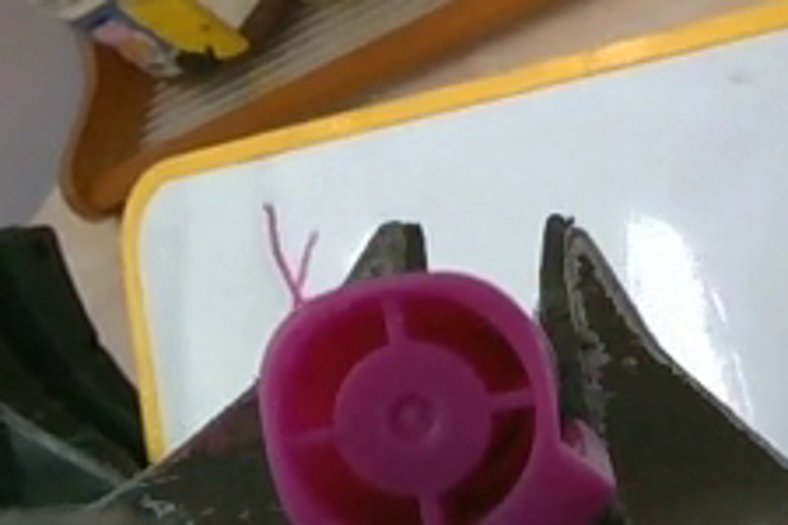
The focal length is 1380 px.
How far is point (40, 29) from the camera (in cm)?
83.5
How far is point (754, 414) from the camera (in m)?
0.261
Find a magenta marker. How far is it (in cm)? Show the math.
Location: (408, 425)
Edges: (260, 419), (562, 419)
Apparent size = 562 - 260 = 302 px
True size ≈ 1.6 cm
Depth = focal length · true size / apparent size = 1380 · 1.6 / 302 = 7.3 cm
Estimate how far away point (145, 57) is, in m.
0.713
